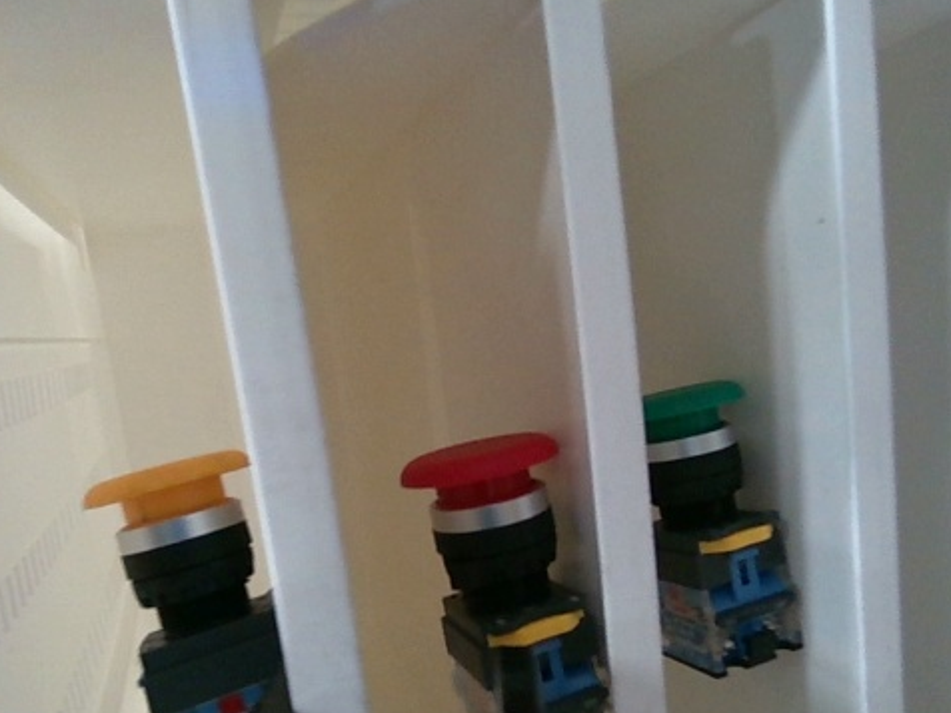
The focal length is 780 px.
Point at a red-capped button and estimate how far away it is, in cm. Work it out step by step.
Position in the image: (476, 474)
Endpoints: (410, 487), (551, 458)
Span in the image = √((551 - 410)² + (487 - 458)²) = 144 px
Physical span ≈ 3.3 cm
Distance from the camera = focal length · physical span / span in the image = 780 · 3.3 / 144 = 17.9 cm
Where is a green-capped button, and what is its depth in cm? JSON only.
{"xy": [684, 410], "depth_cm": 21.6}
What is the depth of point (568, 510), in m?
0.17
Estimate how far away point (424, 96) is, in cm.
20.6
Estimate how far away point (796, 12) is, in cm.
17.4
